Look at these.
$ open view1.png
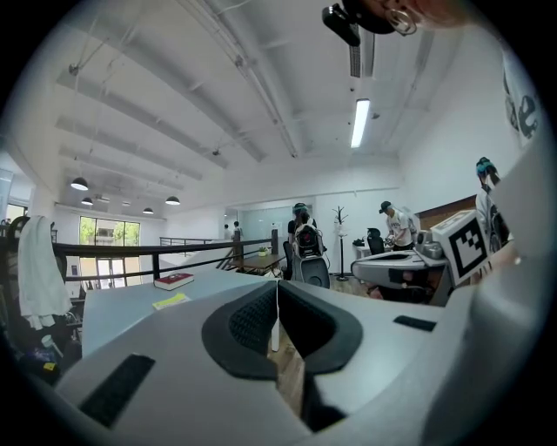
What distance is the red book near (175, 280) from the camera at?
The z-distance from the camera to the red book near (175, 280) is 2.5 ft.
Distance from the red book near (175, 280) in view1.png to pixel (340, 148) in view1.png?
Measured point to point, pixel (340, 148) in view1.png and the red book near (175, 280) in view1.png are 15.0 ft apart.
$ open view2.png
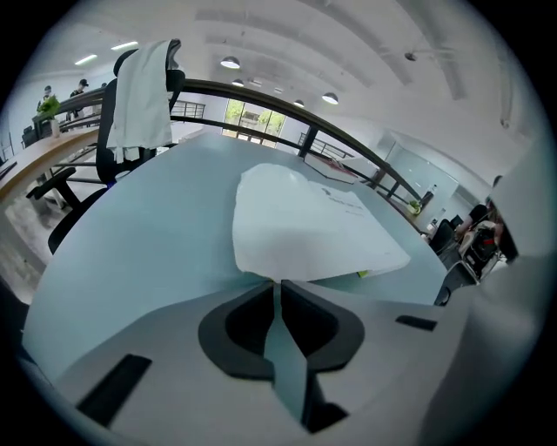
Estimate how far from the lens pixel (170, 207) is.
The scene depth at pixel (170, 207) is 0.5 ft.
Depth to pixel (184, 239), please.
Measured from the camera, pixel (184, 239) is 0.4 ft away.
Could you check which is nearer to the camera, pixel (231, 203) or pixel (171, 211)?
Pixel (231, 203) and pixel (171, 211) differ in depth, and the closer of them is pixel (171, 211).
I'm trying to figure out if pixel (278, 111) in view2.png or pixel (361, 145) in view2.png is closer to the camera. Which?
Of pixel (361, 145) in view2.png and pixel (278, 111) in view2.png, the one nearer the lens is pixel (278, 111) in view2.png.
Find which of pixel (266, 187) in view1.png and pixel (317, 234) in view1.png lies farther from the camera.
Of pixel (266, 187) in view1.png and pixel (317, 234) in view1.png, the one with the larger depth is pixel (266, 187) in view1.png.
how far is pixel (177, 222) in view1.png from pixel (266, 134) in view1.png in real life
The actual distance between pixel (266, 134) in view1.png and pixel (177, 222) in view1.png is close to 18.1 ft.
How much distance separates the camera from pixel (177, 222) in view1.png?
Pixel (177, 222) in view1.png is at a depth of 17.5 ft.
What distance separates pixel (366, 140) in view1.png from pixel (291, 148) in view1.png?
The real-world distance between pixel (366, 140) in view1.png and pixel (291, 148) in view1.png is approximately 6.7 ft.
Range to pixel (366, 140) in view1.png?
Pixel (366, 140) in view1.png lies at roughly 9.0 ft from the camera.
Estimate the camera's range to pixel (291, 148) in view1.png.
Pixel (291, 148) in view1.png has a depth from the camera of 11.0 ft.
